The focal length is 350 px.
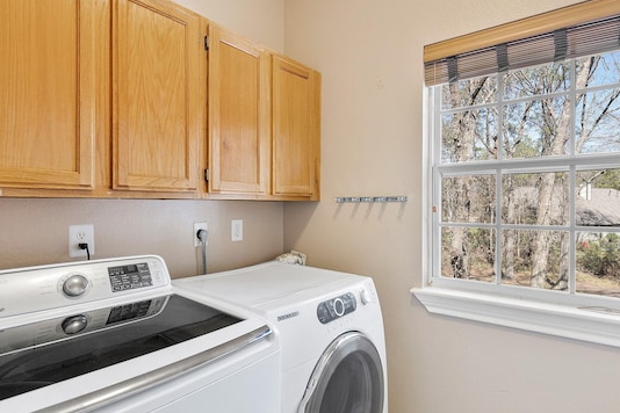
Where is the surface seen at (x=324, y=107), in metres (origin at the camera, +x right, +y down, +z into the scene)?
(0.09, -0.61, 2.14)

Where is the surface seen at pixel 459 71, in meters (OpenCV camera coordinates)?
(0.70, -0.64, 1.64)

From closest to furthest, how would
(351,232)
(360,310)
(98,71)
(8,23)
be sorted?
(8,23), (98,71), (360,310), (351,232)

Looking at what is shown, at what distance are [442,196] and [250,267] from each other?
43.3 inches

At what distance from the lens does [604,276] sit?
57.1 inches

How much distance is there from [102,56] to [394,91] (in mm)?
1357

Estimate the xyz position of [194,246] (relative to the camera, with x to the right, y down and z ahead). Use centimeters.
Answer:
(-61, 21, 183)

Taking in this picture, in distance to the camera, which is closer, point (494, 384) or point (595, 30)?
point (595, 30)

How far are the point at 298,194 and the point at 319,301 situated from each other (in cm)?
81

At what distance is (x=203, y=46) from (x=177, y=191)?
2.08ft

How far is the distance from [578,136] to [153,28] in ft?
5.86

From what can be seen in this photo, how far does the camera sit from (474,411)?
1.65 metres

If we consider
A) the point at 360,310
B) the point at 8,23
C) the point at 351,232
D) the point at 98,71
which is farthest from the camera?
the point at 351,232

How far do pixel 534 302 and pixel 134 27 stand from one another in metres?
1.97

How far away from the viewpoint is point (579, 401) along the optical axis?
4.63 feet

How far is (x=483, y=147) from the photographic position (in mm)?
1728

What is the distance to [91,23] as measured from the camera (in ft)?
3.72

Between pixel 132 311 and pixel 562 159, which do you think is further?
pixel 562 159

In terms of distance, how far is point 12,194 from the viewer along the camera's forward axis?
992mm

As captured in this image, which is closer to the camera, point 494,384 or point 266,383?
point 266,383

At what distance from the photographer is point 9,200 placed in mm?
1244

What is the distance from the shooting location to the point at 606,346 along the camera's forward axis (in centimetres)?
135

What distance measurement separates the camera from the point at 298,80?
1995mm
